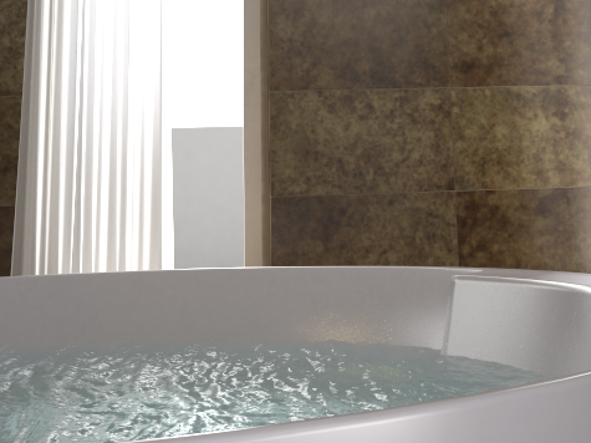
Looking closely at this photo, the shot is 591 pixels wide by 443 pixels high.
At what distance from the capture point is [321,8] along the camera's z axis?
3.74m

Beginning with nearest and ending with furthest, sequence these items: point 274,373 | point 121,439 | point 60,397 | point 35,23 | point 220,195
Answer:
1. point 121,439
2. point 60,397
3. point 274,373
4. point 35,23
5. point 220,195

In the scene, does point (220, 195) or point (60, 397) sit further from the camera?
point (220, 195)

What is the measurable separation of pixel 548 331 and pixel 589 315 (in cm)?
12

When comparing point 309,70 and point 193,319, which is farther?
point 309,70

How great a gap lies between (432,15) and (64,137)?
1328 mm

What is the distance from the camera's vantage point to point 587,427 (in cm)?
84

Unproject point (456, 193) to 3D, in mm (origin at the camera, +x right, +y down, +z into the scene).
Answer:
(555, -95, 3782)

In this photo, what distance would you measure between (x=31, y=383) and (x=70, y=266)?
1867mm

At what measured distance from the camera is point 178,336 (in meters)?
2.29

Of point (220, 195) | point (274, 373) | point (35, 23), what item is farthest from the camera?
point (220, 195)

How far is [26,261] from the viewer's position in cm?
363

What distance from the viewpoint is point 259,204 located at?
384 cm

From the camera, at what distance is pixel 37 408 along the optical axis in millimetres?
1560

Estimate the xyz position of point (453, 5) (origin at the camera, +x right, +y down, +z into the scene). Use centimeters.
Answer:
(56, -76, 377)

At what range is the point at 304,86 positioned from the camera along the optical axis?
12.3ft

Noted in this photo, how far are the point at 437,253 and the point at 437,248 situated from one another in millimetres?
16

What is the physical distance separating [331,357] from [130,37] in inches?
80.0

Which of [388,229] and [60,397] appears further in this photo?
[388,229]

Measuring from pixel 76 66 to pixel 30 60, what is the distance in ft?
0.49

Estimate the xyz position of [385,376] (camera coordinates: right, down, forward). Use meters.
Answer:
(0.14, 0.23, 1.75)

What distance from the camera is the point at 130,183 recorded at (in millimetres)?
3703

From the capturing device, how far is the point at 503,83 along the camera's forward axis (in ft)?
12.4
